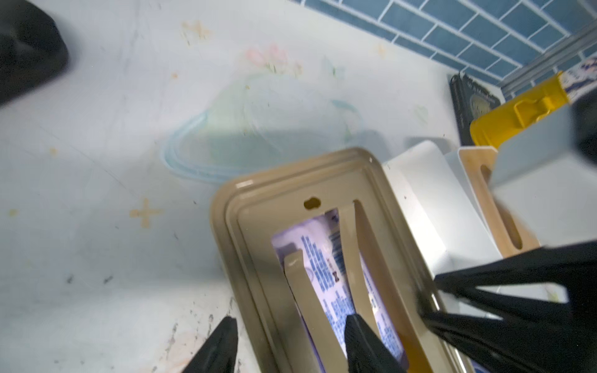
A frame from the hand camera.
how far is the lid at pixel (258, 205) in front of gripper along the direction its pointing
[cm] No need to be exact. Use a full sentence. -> The along-axis distance from the fingertips to the lid at pixel (258, 205) works out to 4 cm.
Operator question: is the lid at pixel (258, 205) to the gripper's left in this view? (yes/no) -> yes
